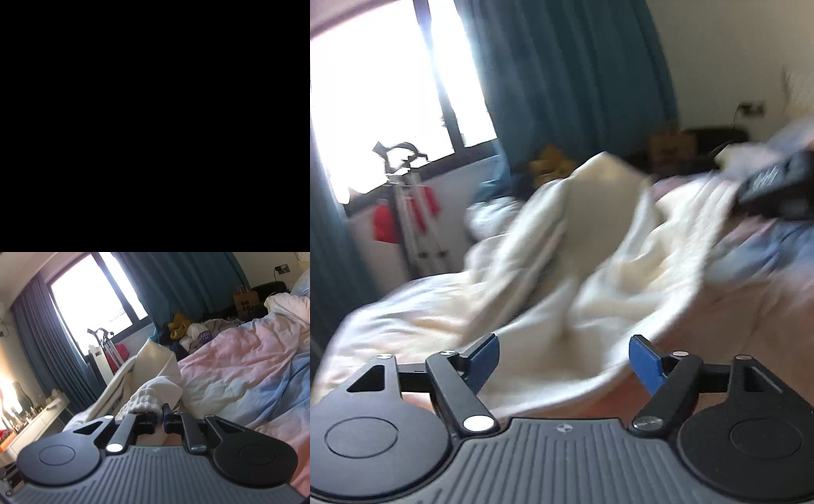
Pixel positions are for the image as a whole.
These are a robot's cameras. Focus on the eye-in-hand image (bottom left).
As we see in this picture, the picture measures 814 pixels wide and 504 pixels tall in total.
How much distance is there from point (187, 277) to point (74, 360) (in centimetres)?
162.9

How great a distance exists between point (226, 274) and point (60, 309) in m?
2.244

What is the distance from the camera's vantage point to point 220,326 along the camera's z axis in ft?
3.425

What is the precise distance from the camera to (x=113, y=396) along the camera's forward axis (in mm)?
342

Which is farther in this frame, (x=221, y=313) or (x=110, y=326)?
(x=110, y=326)

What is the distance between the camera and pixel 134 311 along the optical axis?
162.6cm

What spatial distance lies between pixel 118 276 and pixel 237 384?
1836 millimetres

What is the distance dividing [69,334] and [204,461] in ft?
6.618

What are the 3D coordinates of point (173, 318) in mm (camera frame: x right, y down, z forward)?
(169, -565, 1423)

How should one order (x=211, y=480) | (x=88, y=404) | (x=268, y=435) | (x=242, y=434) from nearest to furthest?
1. (x=211, y=480)
2. (x=242, y=434)
3. (x=268, y=435)
4. (x=88, y=404)

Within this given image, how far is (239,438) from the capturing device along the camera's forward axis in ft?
0.186

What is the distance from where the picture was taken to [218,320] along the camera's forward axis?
1058mm

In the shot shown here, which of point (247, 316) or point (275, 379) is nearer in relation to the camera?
point (275, 379)

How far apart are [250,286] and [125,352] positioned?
73.75 inches

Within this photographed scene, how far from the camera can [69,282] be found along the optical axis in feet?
4.686

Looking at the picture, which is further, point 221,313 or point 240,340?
point 221,313

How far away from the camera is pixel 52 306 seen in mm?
1331

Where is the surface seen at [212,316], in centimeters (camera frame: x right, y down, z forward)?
(56.0, -56.5, 129.7)

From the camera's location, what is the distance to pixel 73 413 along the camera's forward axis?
161.8cm

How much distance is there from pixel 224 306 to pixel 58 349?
6.857 feet

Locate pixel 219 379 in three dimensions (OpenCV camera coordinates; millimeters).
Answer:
(172, 19, 374)

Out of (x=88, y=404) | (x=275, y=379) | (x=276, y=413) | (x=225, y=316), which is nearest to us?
(x=276, y=413)

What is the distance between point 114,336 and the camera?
161.6 centimetres
